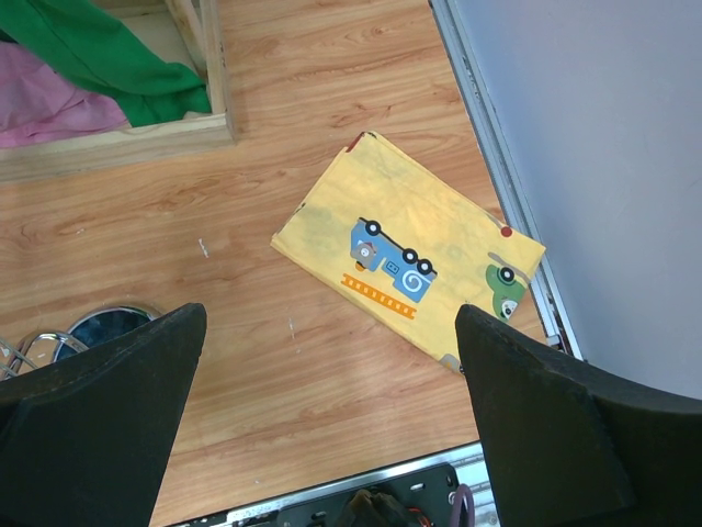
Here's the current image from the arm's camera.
**Give the depth of the spot at (529, 440) relative to the camera. I need it in centimeters.**
9.3 centimetres.

**Tell me how far it is between the spot at (474, 258) and the spot at (79, 272). I need it in centimeters.**
47.8 centimetres.

**Which is further off, the spot at (485, 491) or the spot at (229, 199)?**
The spot at (229, 199).

**distance from the spot at (229, 199) to the spot at (43, 192)? I need it in centimeters.**
23.7 centimetres.

